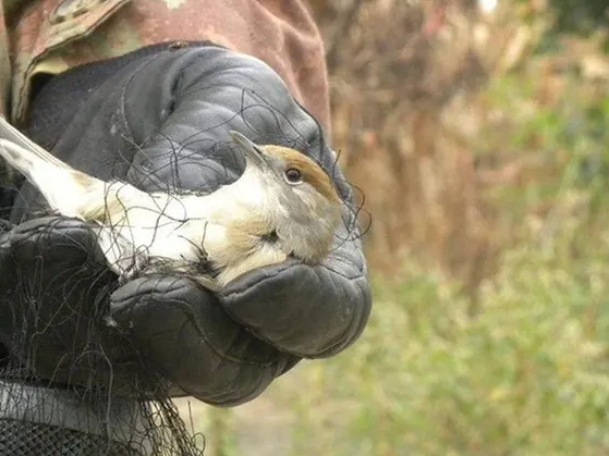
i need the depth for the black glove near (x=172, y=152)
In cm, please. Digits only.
67.8
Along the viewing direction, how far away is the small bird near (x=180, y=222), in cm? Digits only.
66.9
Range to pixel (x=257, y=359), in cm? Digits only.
66.3
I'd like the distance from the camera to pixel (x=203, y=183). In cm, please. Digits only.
68.6
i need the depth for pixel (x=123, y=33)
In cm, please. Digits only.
79.5
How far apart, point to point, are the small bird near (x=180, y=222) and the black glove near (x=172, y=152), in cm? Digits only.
2.5
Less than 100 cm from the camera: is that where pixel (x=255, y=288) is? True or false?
true
